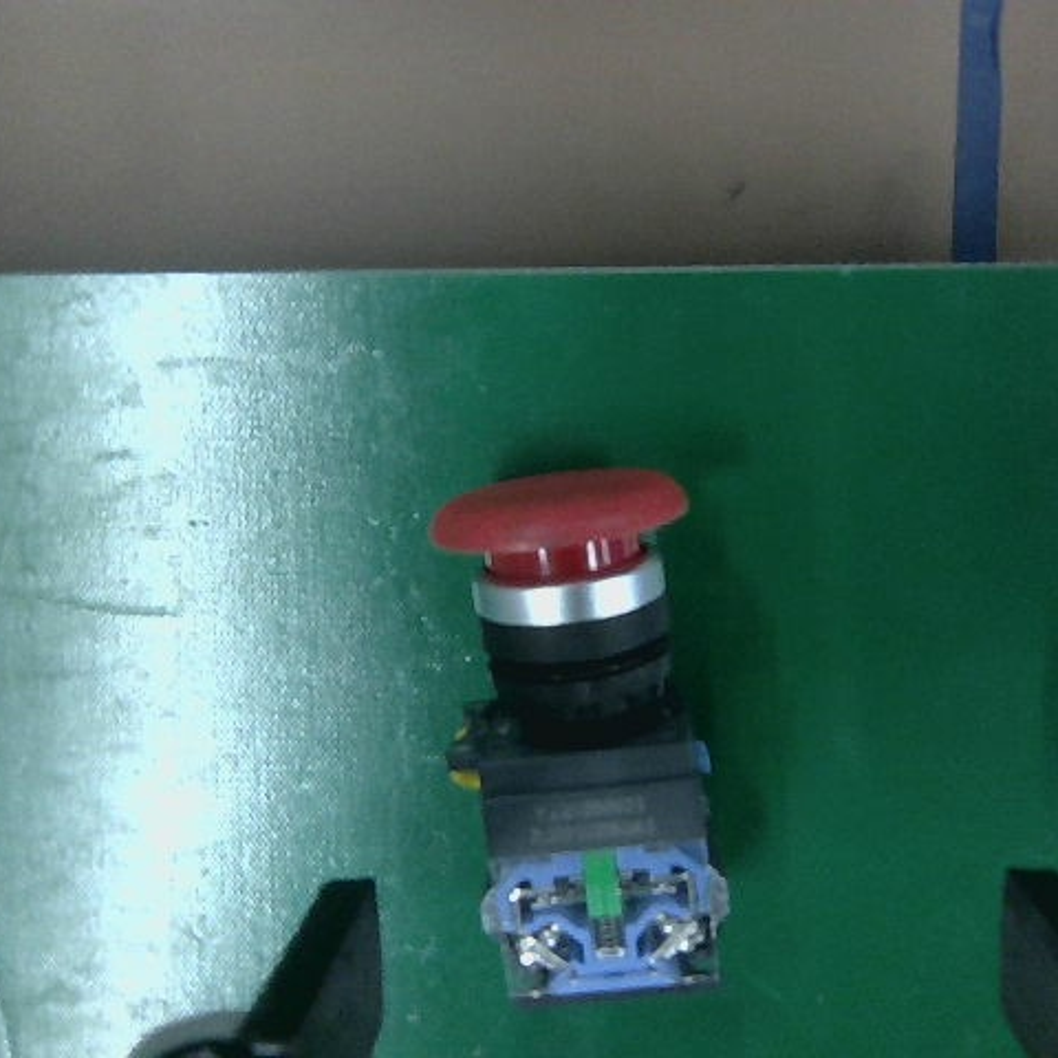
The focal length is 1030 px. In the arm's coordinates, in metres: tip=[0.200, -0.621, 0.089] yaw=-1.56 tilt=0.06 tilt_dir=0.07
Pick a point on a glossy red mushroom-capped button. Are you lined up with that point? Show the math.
Glossy red mushroom-capped button: pixel (547, 527)
Going straight down, the gripper lands at: (683, 898)
Error right in the picture ≈ -0.019 m
Error up in the picture ≈ 0.058 m
Picture right, in the arm's axes = (cos(yaw), sin(yaw)) = (cos(-1.56), sin(-1.56)) = (0.011, -1.000)
Picture up, in the arm's axes = (-sin(yaw), cos(yaw)) = (1.000, 0.011)
Move = error right × picture right + error up × picture up = -0.019 × (0.011, -1.000) + 0.058 × (1.000, 0.011) = (0.058, 0.020) m
New position = tip + move = (0.200, -0.621) + (0.058, 0.020) = (0.258, -0.601) m
Distance to move = √(0.058² + 0.020²) = 0.061 m
Lined up (within 0.02 m)? 0.061 ≥ 0.02, so no
